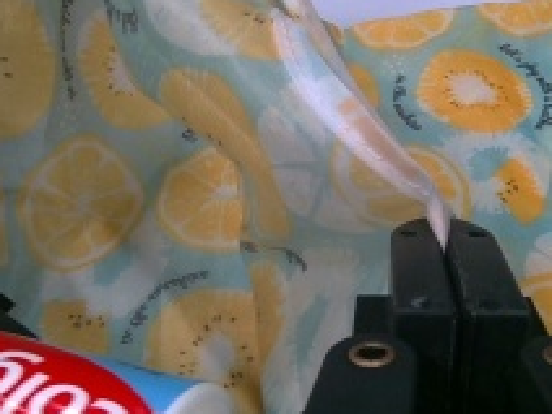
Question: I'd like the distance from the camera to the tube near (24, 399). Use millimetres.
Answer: Its depth is about 129 millimetres.

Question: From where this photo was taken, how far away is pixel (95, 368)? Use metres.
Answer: Around 0.119 metres.

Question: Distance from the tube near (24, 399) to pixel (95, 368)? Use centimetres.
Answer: I get 2.1 centimetres.

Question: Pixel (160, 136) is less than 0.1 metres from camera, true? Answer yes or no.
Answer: no

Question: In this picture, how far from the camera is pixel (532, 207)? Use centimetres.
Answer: It's 18.6 centimetres away.

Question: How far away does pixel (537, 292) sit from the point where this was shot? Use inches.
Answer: 6.5 inches, roughly.

